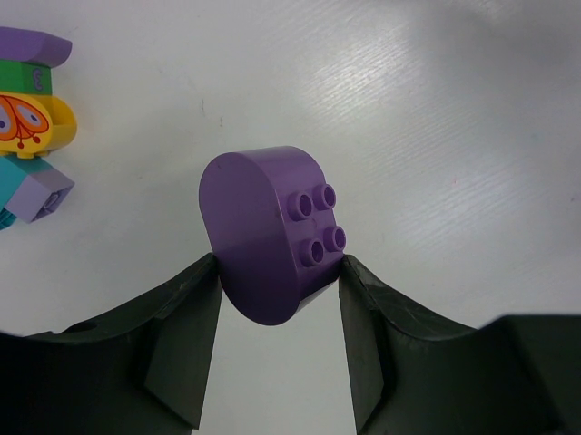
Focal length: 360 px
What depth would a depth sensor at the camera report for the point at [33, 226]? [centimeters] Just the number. 28.2
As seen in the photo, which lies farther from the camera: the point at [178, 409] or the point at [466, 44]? point at [466, 44]
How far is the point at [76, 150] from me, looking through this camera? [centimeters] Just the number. 26.7
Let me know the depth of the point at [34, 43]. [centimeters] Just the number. 21.7
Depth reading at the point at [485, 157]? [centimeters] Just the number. 28.4
